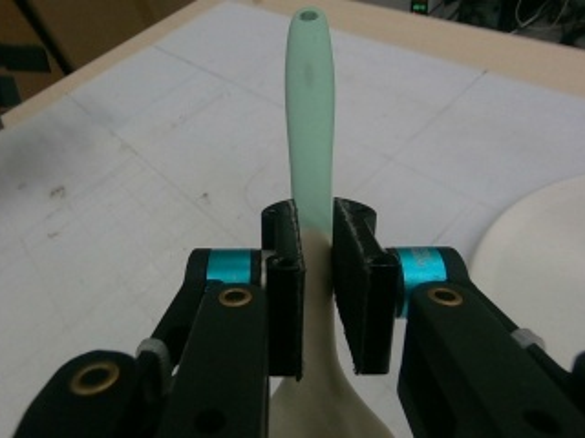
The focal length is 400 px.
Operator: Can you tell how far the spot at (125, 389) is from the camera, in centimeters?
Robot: 5.1
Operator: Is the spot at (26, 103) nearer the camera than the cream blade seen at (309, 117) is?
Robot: Nope
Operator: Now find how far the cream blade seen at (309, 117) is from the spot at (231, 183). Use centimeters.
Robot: 21.0
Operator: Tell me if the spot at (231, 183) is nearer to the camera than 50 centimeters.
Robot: Yep
